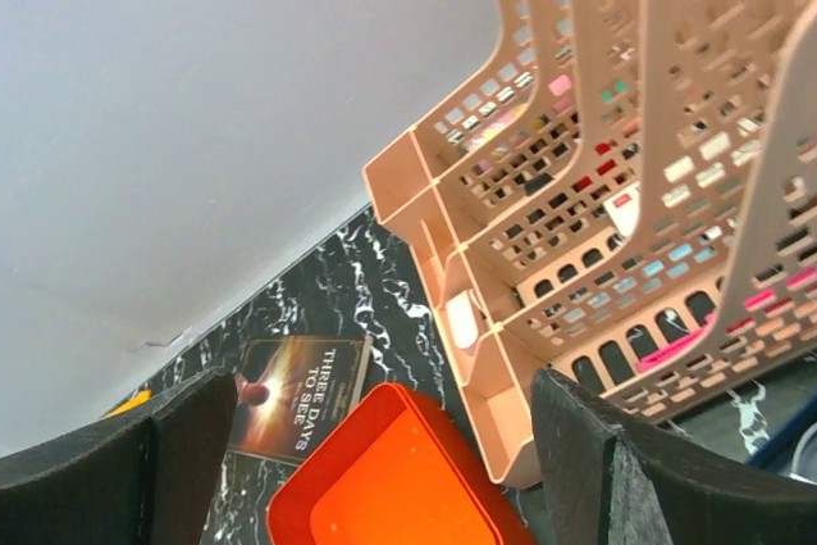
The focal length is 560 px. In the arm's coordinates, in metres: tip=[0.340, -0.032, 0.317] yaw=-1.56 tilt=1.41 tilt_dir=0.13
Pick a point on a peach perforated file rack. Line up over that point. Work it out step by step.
Peach perforated file rack: at (684, 167)
Going straight down, the gripper lands at: (676, 511)
Gap right in the image ≈ 0.074 m
Gap up in the image ≈ 0.168 m
Image right, in the arm's axes = (cos(yaw), sin(yaw)) = (cos(-1.56), sin(-1.56)) = (0.011, -1.000)
Image up, in the arm's axes = (-sin(yaw), cos(yaw)) = (1.000, 0.011)
Move = gap right · image right + gap up · image up = 0.074 · (0.011, -1.000) + 0.168 · (1.000, 0.011) = (0.169, -0.072) m
Target = tip + move = (0.340, -0.032) + (0.169, -0.072) = (0.509, -0.104) m
Distance to move = √(0.169² + (-0.072)²) = 0.184 m
Already lined up (within 0.02 m)? 0.184 ≥ 0.02, so no
